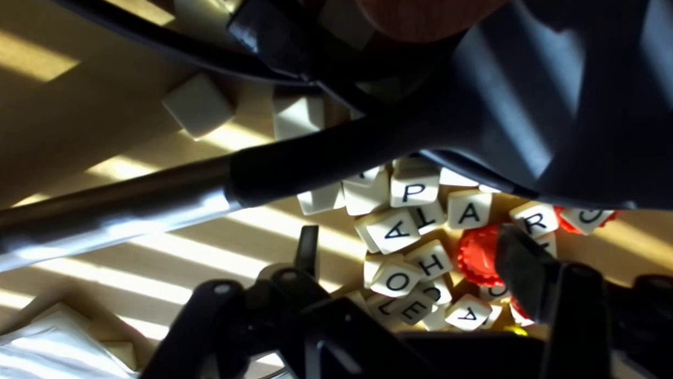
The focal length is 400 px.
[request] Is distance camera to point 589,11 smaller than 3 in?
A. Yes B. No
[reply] B
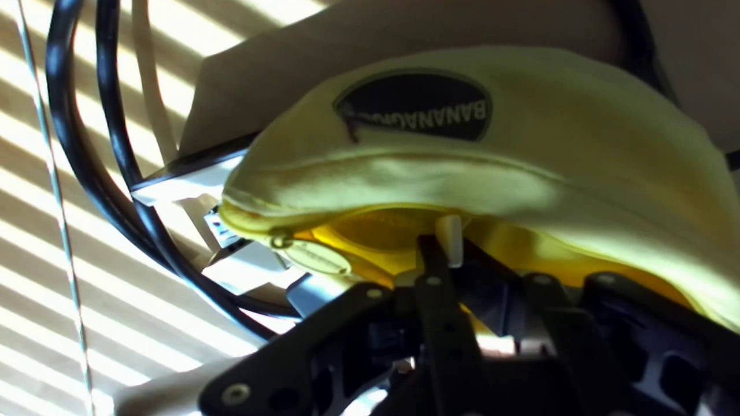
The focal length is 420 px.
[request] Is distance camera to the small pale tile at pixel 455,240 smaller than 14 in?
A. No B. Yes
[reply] B
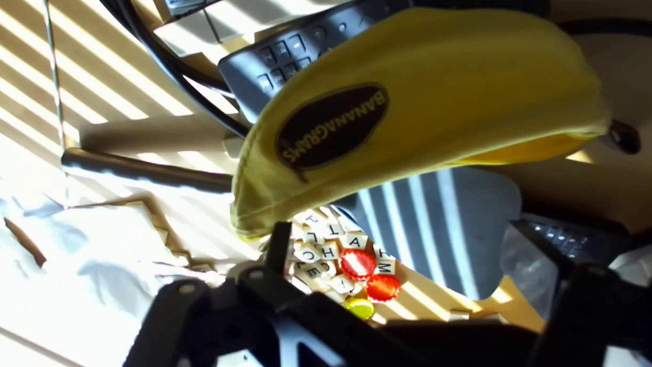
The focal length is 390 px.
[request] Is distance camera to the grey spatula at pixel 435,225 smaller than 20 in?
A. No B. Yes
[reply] B
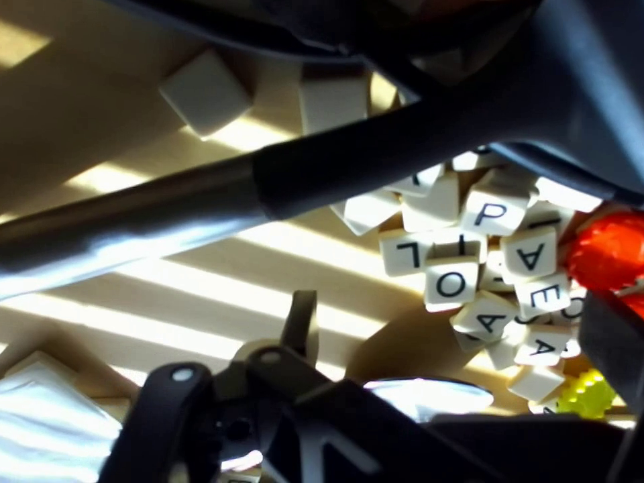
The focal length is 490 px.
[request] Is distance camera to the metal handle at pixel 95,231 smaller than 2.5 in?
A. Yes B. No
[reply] B
